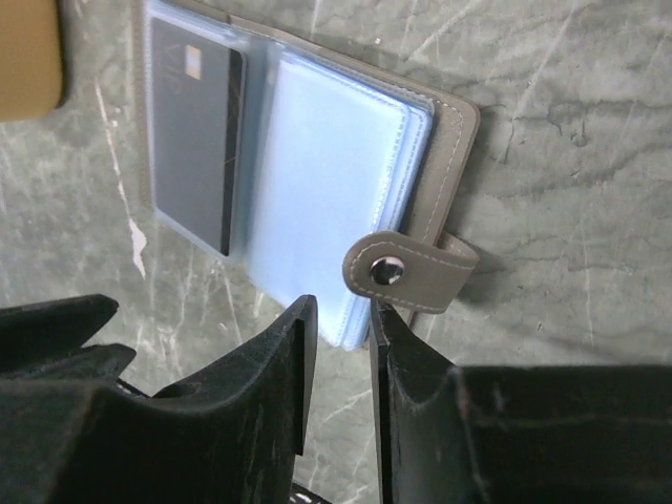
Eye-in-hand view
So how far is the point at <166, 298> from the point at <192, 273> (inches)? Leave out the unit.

1.5

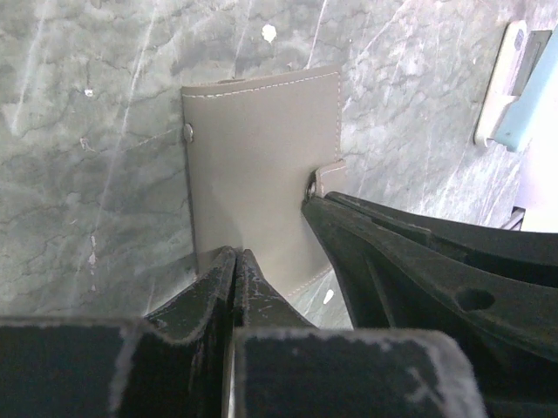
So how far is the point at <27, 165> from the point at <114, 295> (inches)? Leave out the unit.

2.2

